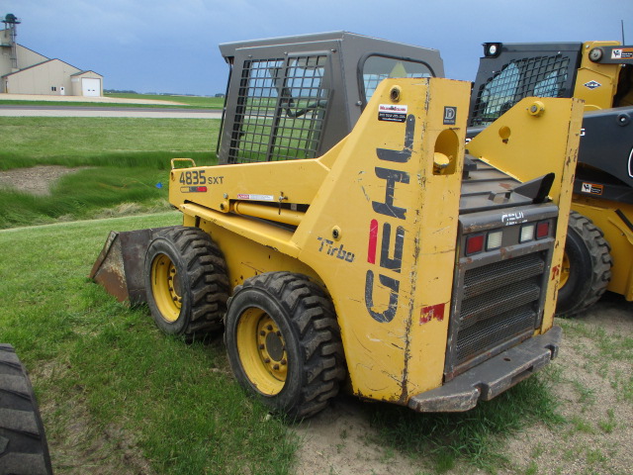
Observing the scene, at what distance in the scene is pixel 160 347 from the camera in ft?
13.8

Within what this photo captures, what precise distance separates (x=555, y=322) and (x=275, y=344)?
2792 millimetres

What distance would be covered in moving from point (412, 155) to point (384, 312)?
0.77 meters

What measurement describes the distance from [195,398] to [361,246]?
146 centimetres

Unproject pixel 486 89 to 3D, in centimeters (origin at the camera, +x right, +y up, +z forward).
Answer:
(189, 165, 642)

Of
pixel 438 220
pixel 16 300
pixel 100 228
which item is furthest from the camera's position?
pixel 100 228

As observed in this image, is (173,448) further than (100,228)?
No

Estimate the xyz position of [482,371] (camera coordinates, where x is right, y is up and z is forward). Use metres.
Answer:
(0.91, -0.73, 3.14)

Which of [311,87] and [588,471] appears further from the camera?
[311,87]

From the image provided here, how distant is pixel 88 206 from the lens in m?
14.4

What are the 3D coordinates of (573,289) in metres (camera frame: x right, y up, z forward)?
(2.24, -0.45, 5.03)

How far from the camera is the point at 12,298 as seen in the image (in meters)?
5.14

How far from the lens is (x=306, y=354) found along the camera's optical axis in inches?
121

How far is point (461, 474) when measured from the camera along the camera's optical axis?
296 cm

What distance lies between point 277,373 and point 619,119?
353 centimetres

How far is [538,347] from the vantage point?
3479 millimetres

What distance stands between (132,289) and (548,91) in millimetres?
4538

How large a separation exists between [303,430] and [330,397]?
0.26 meters

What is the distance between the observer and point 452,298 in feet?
9.49

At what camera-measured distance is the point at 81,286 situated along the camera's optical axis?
215 inches

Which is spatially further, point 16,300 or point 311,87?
point 16,300

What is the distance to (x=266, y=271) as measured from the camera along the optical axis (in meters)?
3.92

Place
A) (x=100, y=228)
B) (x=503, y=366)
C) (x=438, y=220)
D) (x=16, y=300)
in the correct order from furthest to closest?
1. (x=100, y=228)
2. (x=16, y=300)
3. (x=503, y=366)
4. (x=438, y=220)
